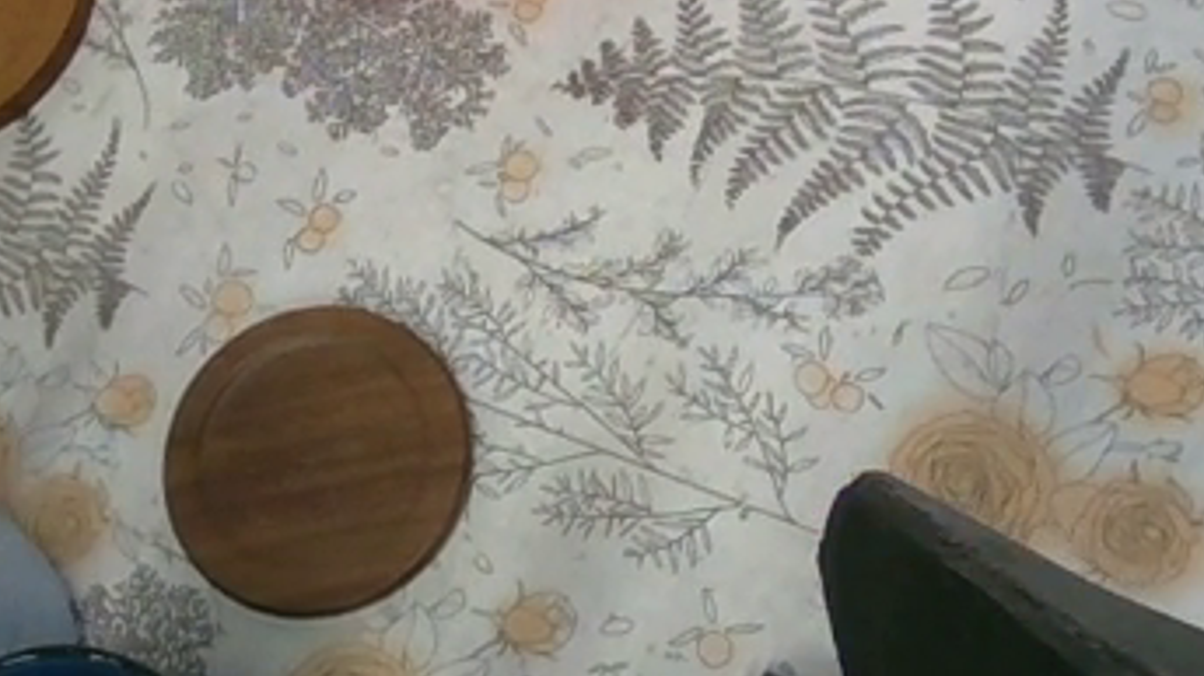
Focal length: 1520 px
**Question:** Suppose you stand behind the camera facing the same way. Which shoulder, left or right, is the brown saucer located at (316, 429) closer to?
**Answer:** left

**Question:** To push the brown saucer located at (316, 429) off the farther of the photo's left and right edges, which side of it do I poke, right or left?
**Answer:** left

